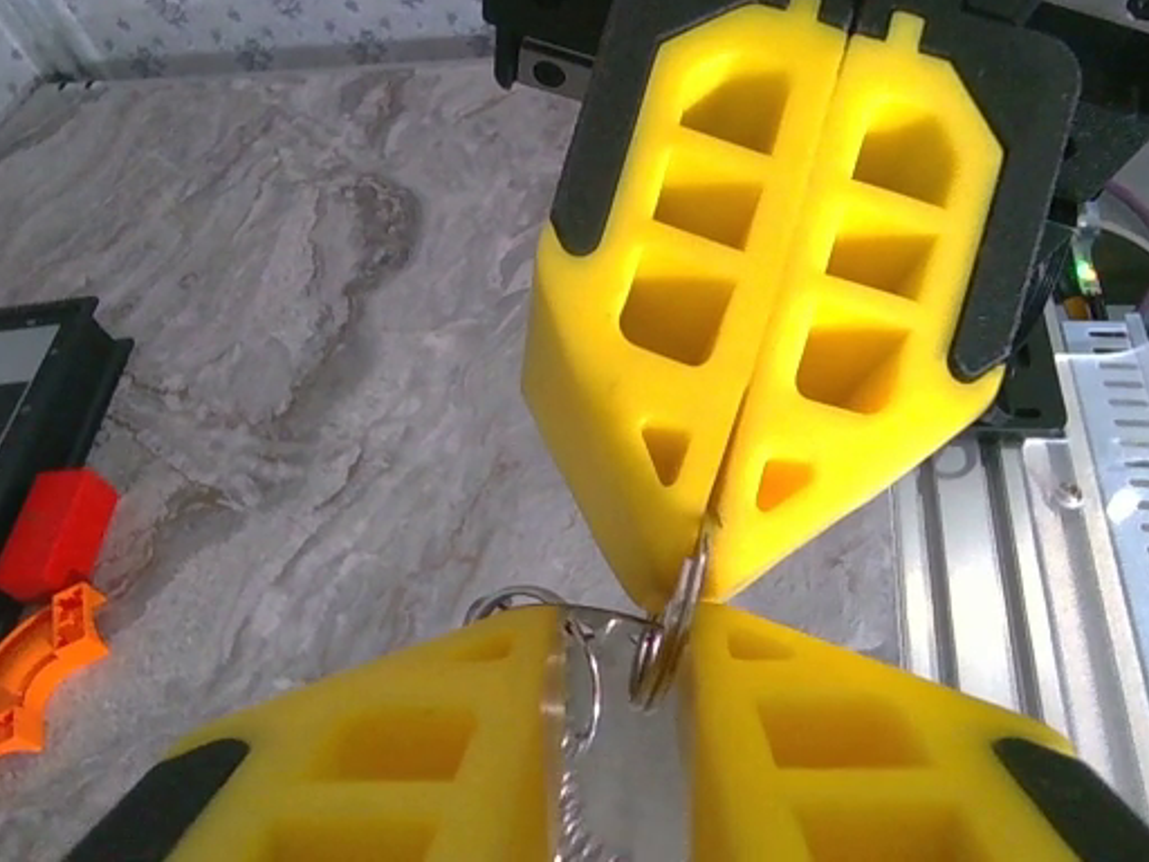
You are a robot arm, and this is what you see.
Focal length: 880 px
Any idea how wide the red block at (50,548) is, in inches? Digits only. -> 1.6
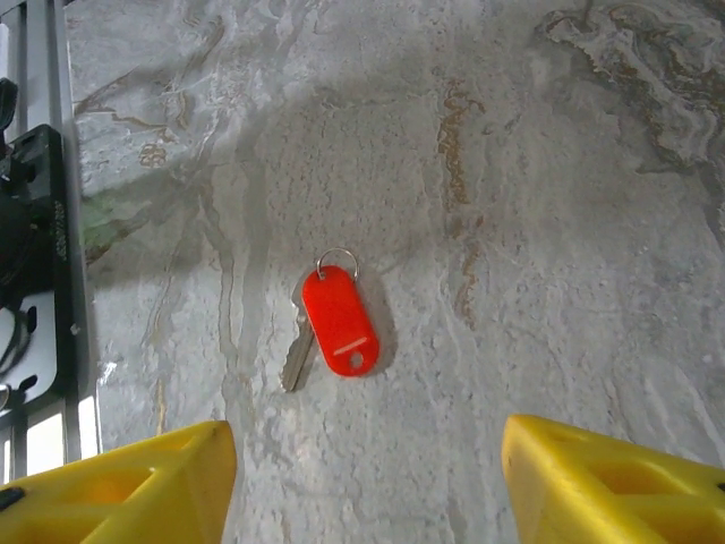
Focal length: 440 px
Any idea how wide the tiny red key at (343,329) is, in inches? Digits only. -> 0.9
